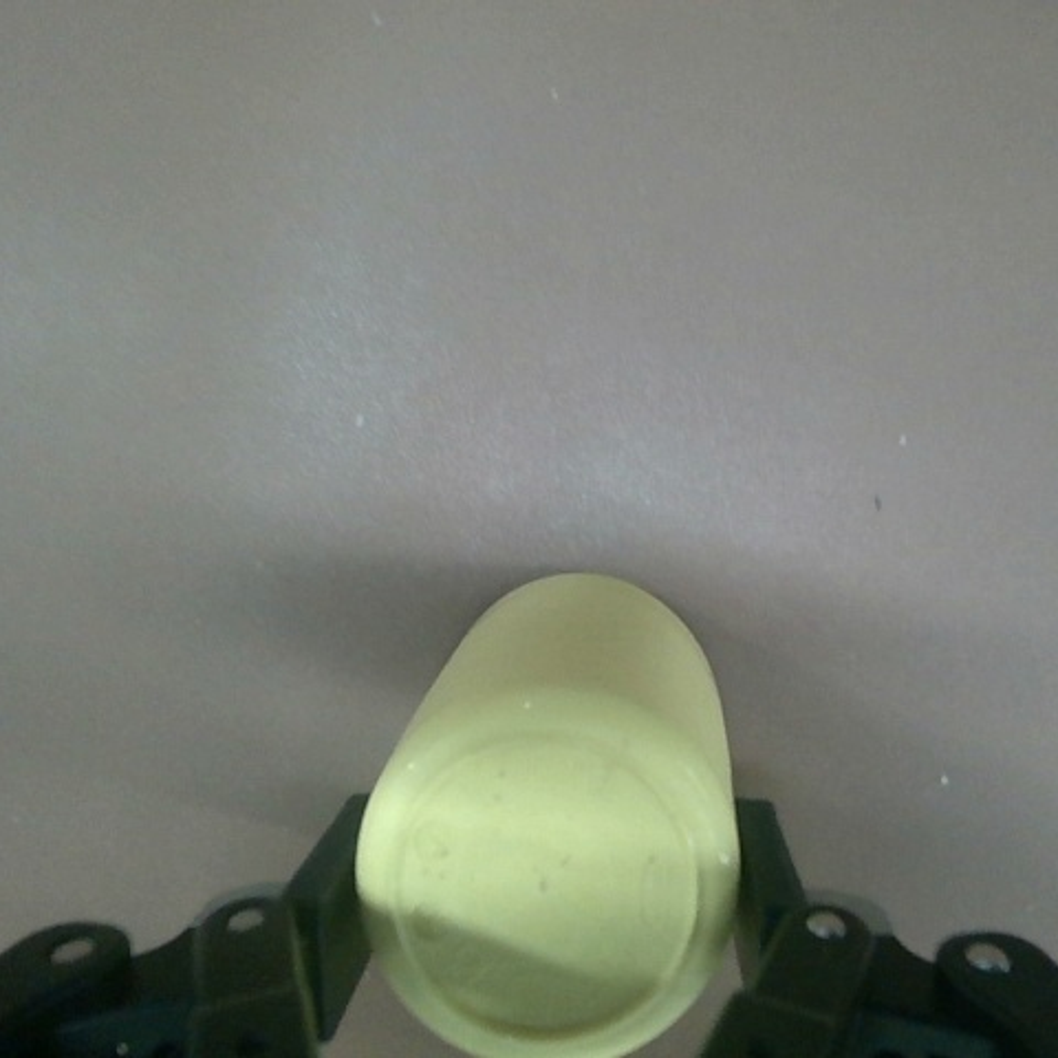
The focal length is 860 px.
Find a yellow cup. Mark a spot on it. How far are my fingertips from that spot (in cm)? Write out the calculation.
Where the fingertips would meet: pixel (566, 843), depth ≈ 16.4 cm
Yellow cup: pixel (552, 847), depth ≈ 11.9 cm
Ahead = object depth - fingertip depth = 11.9 - 16.4 = -4.5 cm
Right of the fingertips ≈ 0.1 cm
Down from the fingertips ≈ -1.6 cm
Distance = sqrt(ahead^2 + right^2 + down^2) = sqrt((-4.5)^2 + 0.1^2 + (-1.6)^2) = 4.8 cm
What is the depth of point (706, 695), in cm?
18.7
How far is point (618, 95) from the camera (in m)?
0.208
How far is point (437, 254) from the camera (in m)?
0.207
